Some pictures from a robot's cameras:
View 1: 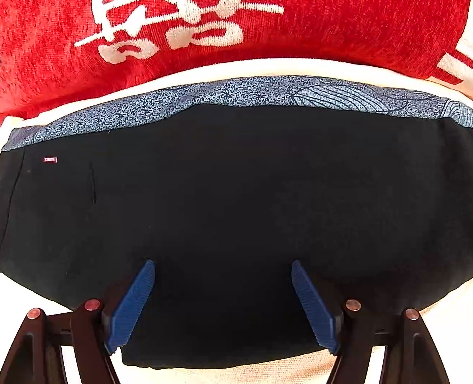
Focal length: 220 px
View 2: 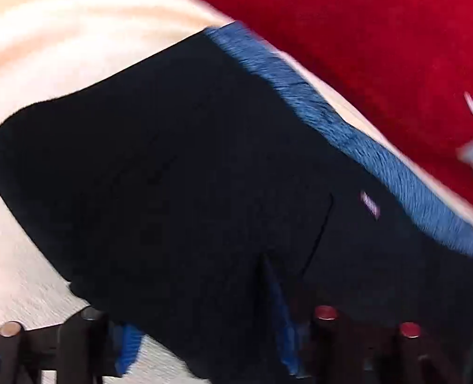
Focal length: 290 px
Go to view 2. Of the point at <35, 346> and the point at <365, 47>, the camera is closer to the point at <35, 346>.
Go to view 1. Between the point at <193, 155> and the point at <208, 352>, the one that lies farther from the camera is the point at <193, 155>.
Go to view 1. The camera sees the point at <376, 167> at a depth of 157 millimetres.
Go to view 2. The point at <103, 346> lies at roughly 69 millimetres from the camera.
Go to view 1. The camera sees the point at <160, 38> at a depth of 139 millimetres.
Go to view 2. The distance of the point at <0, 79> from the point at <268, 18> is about 209 millimetres.
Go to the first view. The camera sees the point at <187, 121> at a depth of 176 millimetres.
